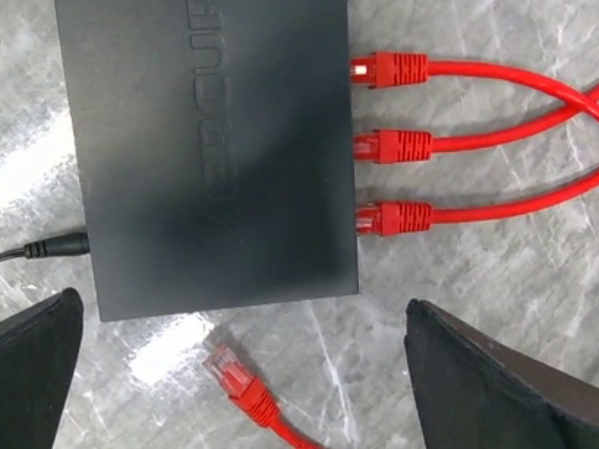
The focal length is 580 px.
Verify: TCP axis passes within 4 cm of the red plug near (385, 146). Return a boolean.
False
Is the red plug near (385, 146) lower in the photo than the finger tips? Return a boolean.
False
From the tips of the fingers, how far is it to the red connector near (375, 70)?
11.5 cm
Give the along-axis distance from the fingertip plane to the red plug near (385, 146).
8.8 cm
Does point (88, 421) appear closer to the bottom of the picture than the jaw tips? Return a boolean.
True
